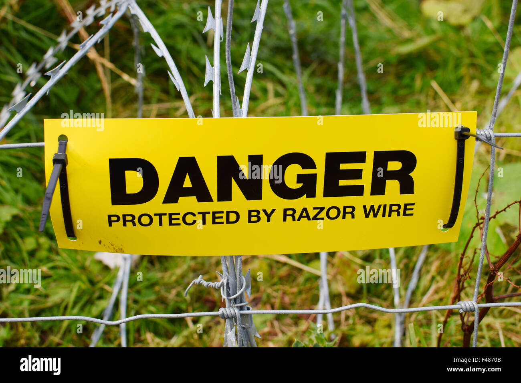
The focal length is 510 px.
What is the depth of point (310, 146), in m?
0.355
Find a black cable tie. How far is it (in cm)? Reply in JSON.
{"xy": [459, 173], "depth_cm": 36.6}
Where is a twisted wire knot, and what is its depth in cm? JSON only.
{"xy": [204, 284], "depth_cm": 36.2}
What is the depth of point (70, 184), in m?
0.353
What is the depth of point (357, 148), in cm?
35.7
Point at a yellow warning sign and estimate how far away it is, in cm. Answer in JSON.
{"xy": [260, 183], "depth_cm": 35.8}
